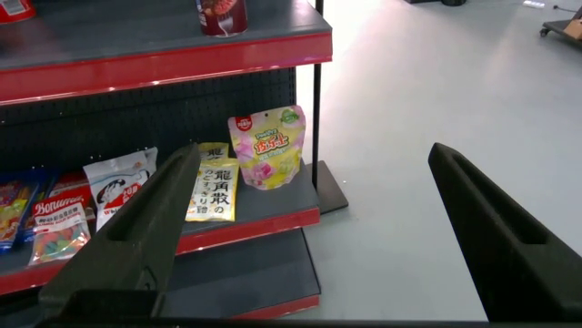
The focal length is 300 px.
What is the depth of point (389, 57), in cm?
242.3
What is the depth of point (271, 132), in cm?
69.3
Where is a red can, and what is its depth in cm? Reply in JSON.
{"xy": [227, 25], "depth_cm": 41.2}
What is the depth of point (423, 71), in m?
2.281
